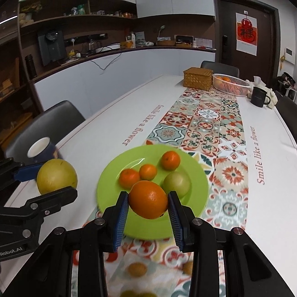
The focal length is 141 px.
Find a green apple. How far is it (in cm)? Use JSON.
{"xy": [177, 182], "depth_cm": 23.7}
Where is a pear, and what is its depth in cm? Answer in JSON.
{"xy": [56, 176], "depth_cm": 11.7}
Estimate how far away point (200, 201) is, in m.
0.23
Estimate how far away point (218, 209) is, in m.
0.23
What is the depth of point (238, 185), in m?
0.26
